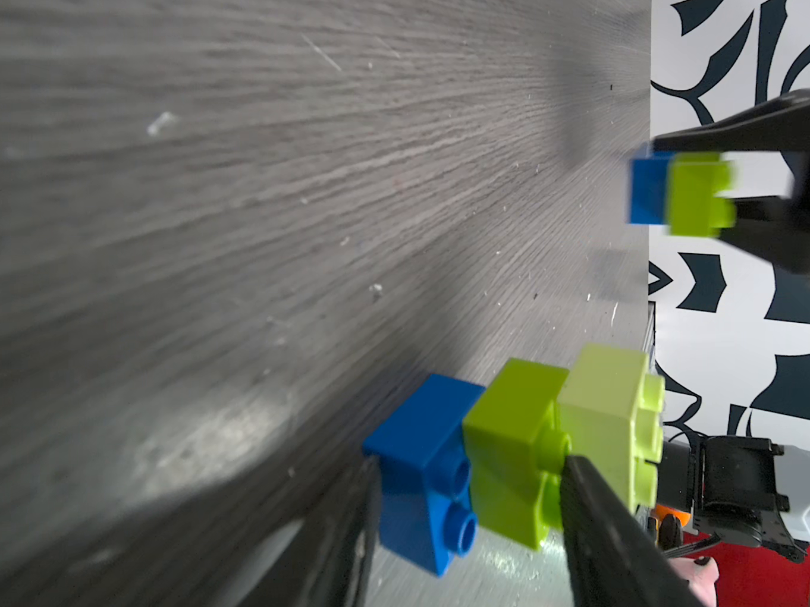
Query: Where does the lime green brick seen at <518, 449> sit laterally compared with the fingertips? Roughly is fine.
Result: 13 millimeters to the right
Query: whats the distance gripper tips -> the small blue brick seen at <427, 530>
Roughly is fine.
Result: 14 millimeters
